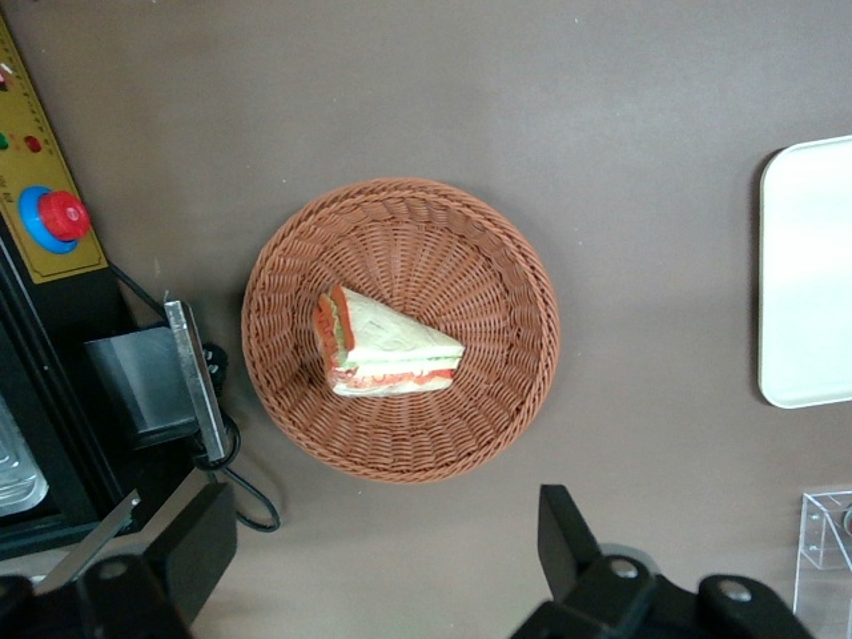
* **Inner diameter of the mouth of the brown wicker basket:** 275 mm
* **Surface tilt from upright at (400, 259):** 84 degrees
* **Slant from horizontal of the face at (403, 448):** 56 degrees
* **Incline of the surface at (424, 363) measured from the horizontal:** 49 degrees
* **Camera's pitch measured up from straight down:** 15 degrees
